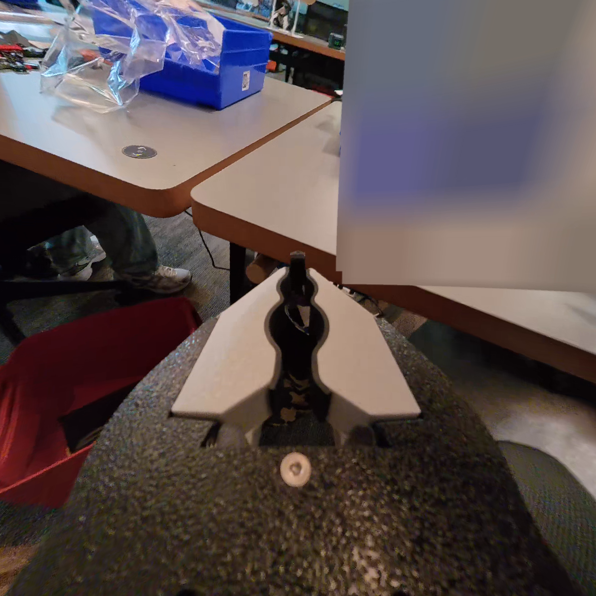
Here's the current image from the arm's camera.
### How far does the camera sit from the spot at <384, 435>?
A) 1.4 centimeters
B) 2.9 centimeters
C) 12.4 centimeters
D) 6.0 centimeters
D)

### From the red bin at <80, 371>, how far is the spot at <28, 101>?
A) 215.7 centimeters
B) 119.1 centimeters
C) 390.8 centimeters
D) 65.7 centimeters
D)

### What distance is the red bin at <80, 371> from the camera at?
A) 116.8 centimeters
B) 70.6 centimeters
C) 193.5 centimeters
B)

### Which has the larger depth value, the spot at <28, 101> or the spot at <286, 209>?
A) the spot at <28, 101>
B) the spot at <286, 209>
A)

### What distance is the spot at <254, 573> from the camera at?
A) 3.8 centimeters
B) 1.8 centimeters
A)

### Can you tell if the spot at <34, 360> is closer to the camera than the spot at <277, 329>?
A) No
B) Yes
A)

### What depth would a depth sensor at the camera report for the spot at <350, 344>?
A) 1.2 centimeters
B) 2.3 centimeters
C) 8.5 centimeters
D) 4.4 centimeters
C)

